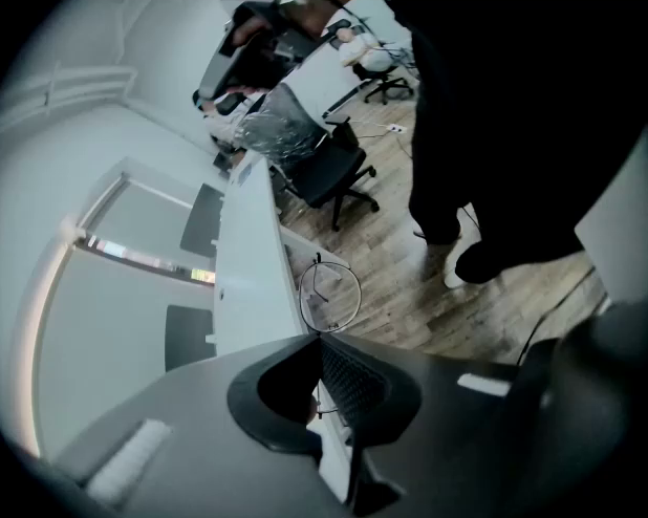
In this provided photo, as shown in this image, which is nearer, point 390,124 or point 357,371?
point 357,371

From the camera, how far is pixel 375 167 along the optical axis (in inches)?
63.99

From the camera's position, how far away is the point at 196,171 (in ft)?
5.278

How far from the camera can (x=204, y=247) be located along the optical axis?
0.923 metres

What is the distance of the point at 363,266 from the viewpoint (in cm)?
145.4

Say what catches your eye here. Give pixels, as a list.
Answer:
- glasses (331, 297)

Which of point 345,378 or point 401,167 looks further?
point 401,167

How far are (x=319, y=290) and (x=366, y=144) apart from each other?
1.944 metres

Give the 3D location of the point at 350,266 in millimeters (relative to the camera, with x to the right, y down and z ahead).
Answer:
(258, 76, 1518)

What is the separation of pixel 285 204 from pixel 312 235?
808 mm

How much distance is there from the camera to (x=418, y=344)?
104.9cm

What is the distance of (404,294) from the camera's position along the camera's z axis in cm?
121.1

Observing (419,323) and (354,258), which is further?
(354,258)

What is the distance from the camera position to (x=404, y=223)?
1.342 metres

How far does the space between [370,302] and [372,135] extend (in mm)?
2083

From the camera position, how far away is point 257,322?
53.4cm

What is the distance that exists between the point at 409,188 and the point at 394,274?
861mm

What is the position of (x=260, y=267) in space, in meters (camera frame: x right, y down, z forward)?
(-0.252, 0.035, 0.603)
